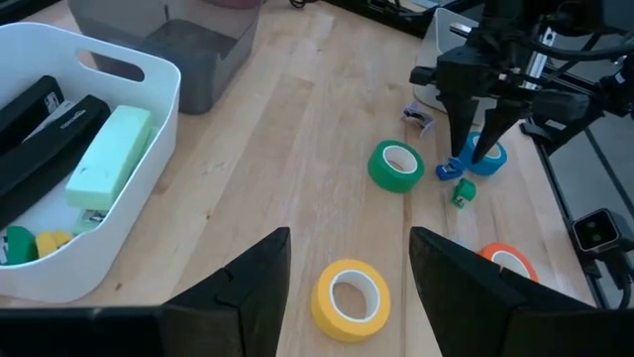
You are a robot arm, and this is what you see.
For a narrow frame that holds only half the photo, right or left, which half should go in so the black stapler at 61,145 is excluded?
Right
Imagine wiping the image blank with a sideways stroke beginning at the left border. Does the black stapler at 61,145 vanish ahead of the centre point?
Yes
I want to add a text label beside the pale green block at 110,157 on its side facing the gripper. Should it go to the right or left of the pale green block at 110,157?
Right
